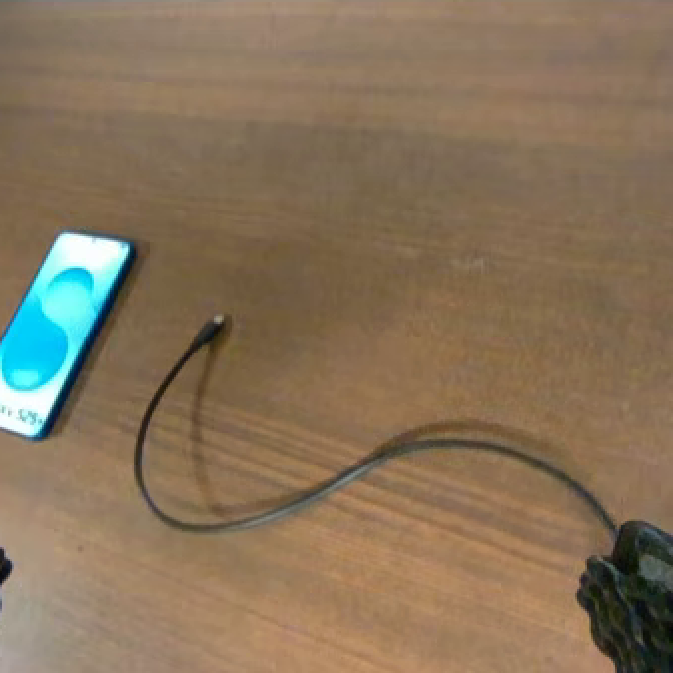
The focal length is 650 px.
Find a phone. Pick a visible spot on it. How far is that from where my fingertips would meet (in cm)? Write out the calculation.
Where the fingertips would meet: pixel (302, 549), depth ≈ 9.5 cm
Phone: pixel (36, 362), depth ≈ 46.2 cm
Ahead = object depth - fingertip depth = 46.2 - 9.5 = 36.7 cm
Right of the fingertips ≈ -19.0 cm
Down from the fingertips ≈ 0.1 cm
Total distance = √(ahead² + right² + down²) = √(36.7² + (-19.0)² + 0.1²) = 41.3 cm
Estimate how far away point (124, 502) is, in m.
0.41
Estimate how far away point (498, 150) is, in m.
0.45
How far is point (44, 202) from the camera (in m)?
0.55
